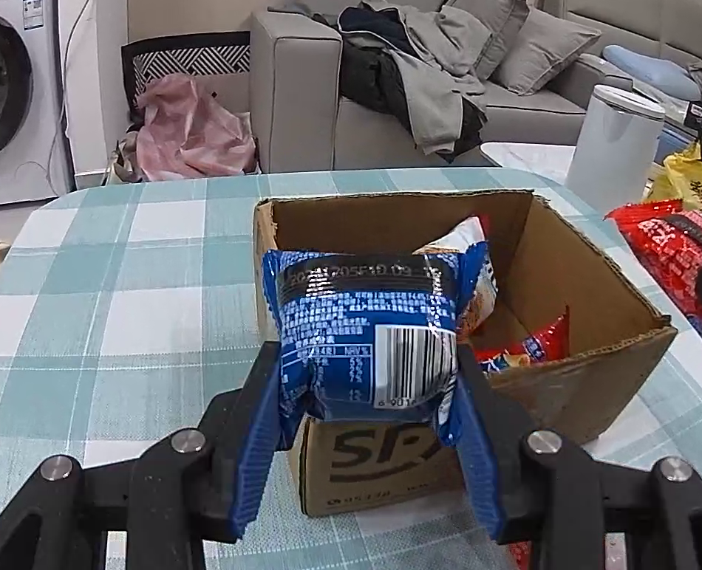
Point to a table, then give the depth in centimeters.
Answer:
(99, 292), 42.5 centimeters

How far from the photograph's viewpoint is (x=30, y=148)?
1.42m

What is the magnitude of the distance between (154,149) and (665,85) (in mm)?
2703

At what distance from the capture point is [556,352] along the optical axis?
294 millimetres

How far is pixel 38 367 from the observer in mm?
336

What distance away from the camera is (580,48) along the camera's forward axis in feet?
5.59

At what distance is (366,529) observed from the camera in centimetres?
27.1

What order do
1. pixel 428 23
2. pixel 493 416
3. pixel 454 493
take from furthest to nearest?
pixel 428 23
pixel 454 493
pixel 493 416

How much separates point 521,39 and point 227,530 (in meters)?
2.19

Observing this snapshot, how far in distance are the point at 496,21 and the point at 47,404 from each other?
2.05 meters

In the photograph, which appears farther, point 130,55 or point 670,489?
point 130,55

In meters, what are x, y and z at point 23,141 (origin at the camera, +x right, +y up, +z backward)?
(-1.308, 0.524, -1.387)

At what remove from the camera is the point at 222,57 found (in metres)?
1.90

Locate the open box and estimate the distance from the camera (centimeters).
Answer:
[579,336], 33.9 centimeters

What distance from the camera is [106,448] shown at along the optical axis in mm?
292

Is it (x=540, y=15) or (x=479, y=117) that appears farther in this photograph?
(x=540, y=15)

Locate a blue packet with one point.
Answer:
(372, 321)

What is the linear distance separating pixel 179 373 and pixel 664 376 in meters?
0.47

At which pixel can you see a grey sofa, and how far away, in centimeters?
(527, 117), 162.2 centimeters

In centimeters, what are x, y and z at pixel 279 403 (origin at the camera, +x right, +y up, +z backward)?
(-1.8, -2.9, -10.8)

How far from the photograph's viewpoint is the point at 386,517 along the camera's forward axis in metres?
0.28
